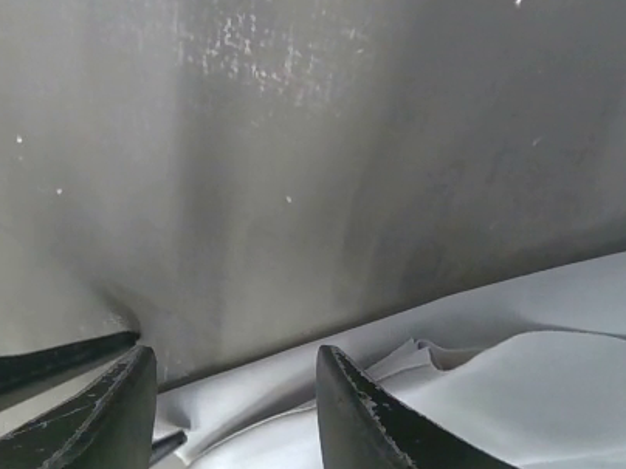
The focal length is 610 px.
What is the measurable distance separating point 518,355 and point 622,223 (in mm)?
34

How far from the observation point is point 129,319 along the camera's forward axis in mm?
206

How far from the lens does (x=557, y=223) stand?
12.8cm

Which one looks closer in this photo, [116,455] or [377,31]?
[116,455]

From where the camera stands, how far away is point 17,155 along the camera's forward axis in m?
0.196

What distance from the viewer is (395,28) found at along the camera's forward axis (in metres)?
0.126

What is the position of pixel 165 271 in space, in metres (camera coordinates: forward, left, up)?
(0.187, 0.047, -0.012)

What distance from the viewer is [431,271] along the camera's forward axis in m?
0.146

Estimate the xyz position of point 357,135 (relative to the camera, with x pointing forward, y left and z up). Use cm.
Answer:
(14.0, -1.0, 2.2)

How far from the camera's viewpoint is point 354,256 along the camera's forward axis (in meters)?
0.153

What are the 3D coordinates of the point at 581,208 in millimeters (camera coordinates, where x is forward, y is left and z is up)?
(125, -52, 5)

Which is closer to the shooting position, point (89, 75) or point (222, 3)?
point (222, 3)

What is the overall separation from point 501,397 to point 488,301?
22mm

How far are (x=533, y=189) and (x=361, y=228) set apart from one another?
0.040 meters

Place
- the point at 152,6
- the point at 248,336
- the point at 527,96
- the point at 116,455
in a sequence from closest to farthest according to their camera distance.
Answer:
the point at 116,455 < the point at 527,96 < the point at 152,6 < the point at 248,336

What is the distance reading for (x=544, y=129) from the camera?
0.401 ft

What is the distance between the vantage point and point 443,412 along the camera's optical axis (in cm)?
14.3

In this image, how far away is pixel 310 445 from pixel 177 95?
0.339 ft

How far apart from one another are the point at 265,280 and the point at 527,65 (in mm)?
86

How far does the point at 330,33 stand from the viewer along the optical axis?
13.3cm

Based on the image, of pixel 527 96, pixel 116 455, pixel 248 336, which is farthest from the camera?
pixel 248 336

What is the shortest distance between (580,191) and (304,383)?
9.0cm

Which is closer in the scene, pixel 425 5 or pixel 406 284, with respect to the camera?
pixel 425 5
